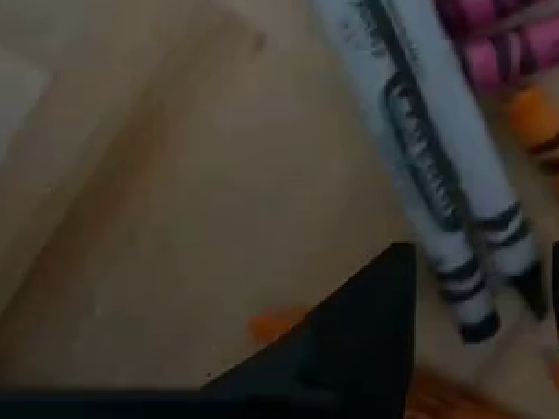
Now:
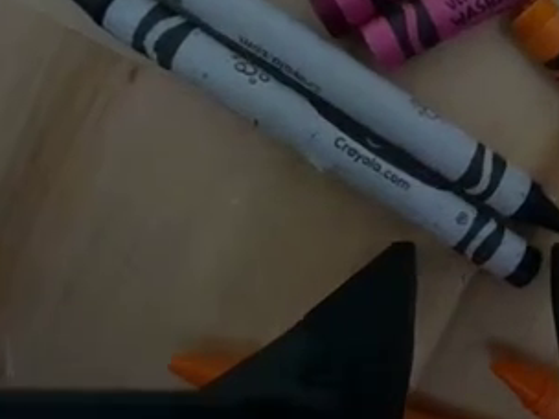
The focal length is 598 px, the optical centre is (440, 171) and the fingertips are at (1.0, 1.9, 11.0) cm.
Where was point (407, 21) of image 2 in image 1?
[511, 46]
